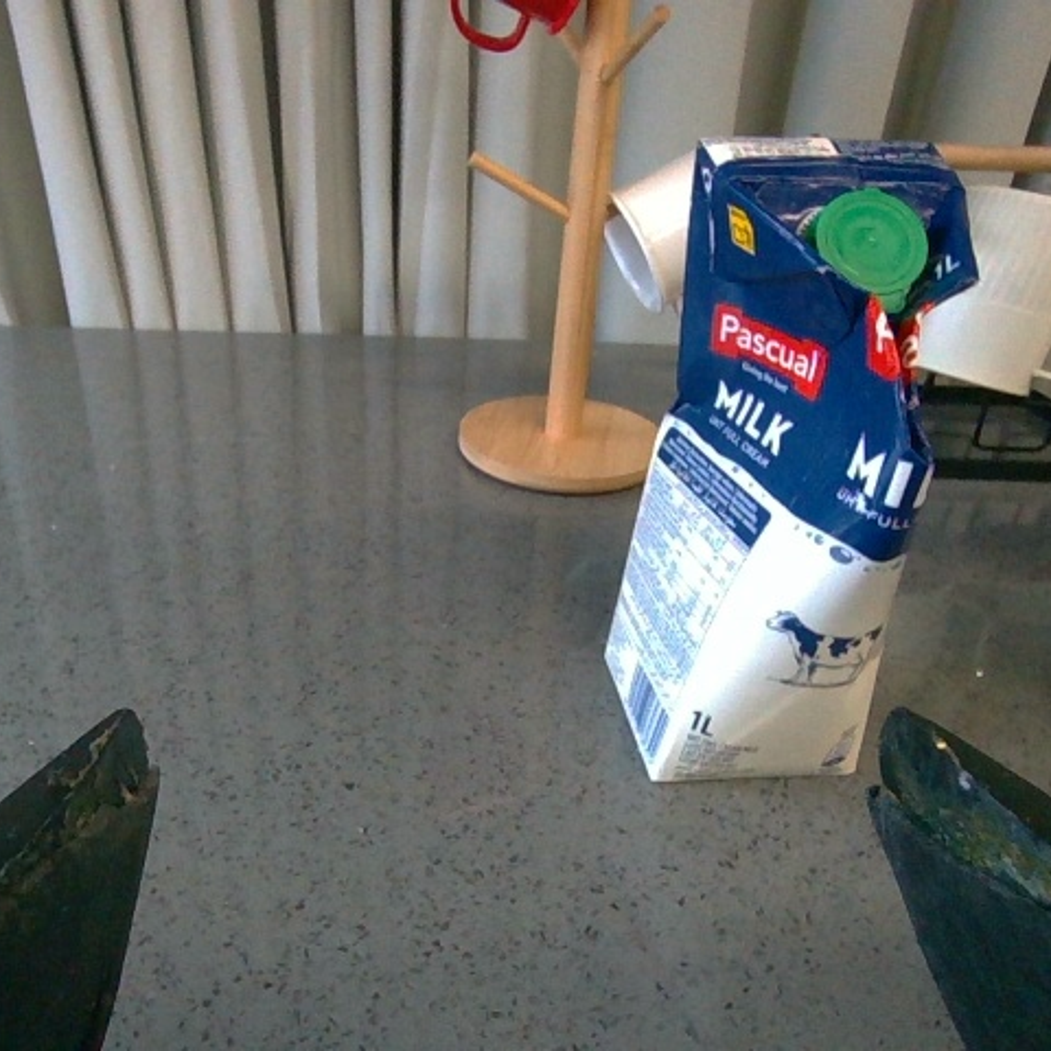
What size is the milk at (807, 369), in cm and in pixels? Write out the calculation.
Actual size ≈ 19.9 cm
Opposite edges: (735, 775), (849, 141)
Apparent size = √((849 − 735)² + (775 − 141)²) = 644 px
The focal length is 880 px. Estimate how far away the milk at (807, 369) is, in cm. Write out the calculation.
Depth = focal length × actual size ÷ apparent size = 880 × 19.9 ÷ 644 = 27.2 cm
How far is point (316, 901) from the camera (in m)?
0.26
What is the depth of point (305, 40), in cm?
61.6
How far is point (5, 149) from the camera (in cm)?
69.1
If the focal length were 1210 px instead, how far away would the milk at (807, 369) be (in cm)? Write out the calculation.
Depth = focal length × actual size ÷ apparent size = 1210 × 19.9 ÷ 644 = 37.4 cm
